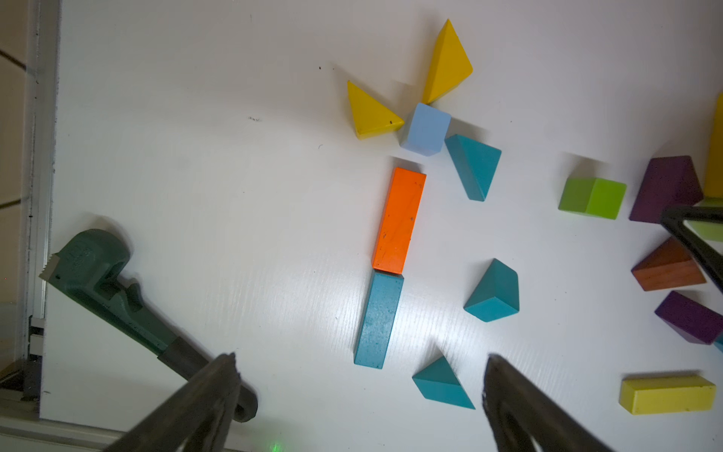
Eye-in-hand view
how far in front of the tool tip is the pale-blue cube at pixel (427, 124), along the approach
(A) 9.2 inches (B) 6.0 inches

B

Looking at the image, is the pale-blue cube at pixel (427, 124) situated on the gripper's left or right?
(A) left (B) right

B

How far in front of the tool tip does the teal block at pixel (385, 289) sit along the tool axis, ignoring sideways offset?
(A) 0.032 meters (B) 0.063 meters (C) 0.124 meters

C

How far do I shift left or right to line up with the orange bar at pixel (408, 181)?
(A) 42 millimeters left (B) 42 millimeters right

B

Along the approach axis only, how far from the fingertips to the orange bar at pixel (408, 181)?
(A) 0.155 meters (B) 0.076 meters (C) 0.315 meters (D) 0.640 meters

A

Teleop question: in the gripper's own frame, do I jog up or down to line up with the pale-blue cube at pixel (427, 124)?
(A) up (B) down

A

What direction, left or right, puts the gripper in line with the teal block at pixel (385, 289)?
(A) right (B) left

A

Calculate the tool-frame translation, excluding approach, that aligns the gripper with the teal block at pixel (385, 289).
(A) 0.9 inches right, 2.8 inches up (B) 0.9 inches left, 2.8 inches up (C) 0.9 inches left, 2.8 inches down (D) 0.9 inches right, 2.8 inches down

D

